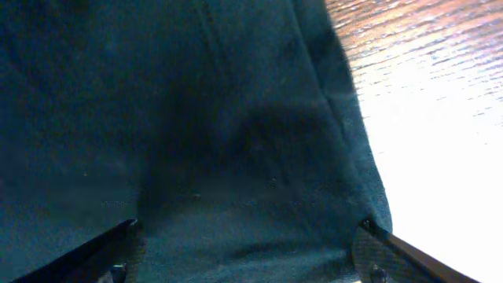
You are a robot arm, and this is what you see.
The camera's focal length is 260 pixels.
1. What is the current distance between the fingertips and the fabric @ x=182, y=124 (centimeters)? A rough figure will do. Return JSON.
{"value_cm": 5}
